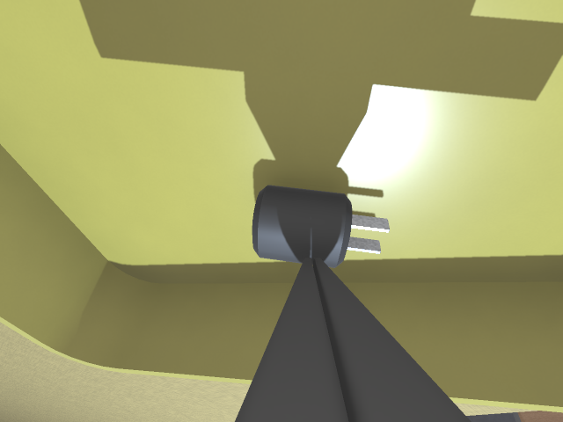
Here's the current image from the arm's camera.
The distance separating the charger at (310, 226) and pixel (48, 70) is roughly 11.1 centimeters.
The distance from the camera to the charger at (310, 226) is 10.3 centimeters.
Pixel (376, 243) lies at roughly 12.0 centimeters from the camera.
